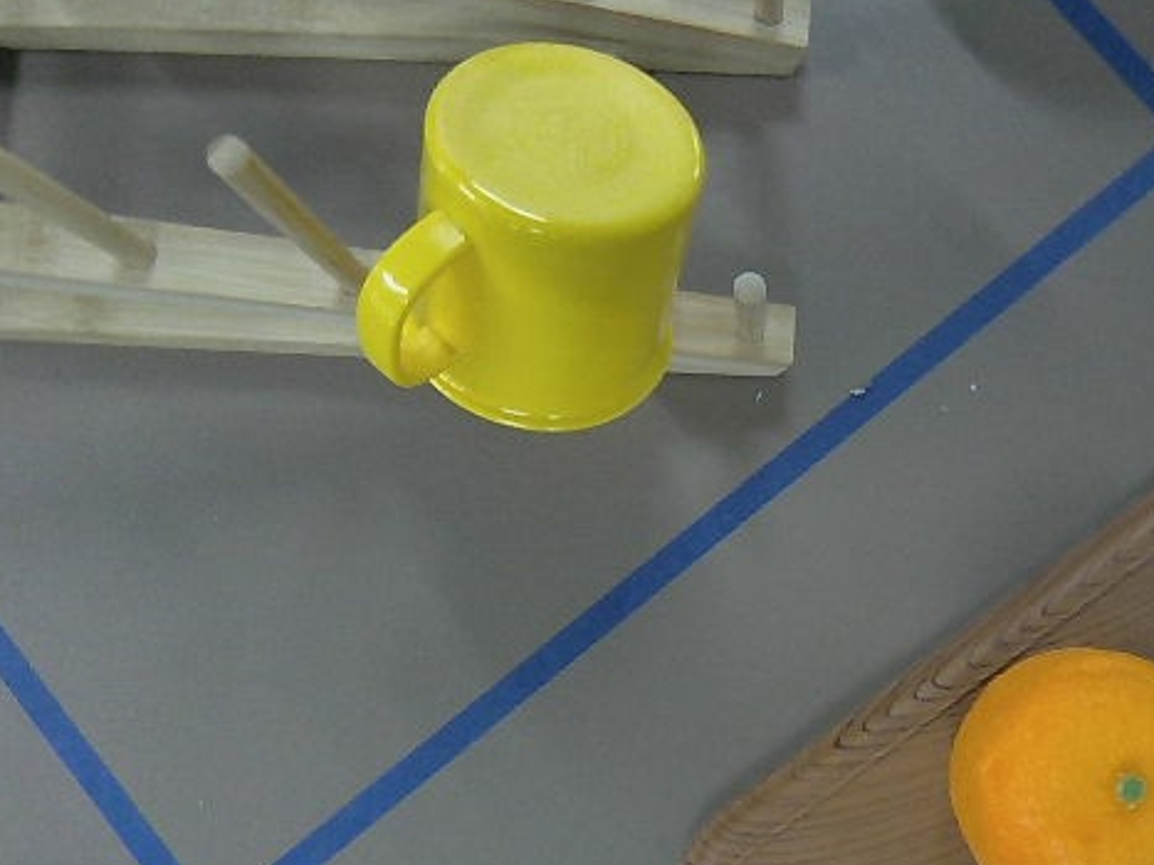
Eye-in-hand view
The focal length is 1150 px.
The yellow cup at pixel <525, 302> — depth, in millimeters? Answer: 269 millimeters
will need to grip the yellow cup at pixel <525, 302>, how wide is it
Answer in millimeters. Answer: 64 millimeters
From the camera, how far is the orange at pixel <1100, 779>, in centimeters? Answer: 28.3 centimeters
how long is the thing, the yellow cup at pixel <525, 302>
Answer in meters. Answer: 0.092 meters
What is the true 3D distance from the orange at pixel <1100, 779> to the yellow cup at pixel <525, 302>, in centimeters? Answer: 18.1 centimeters
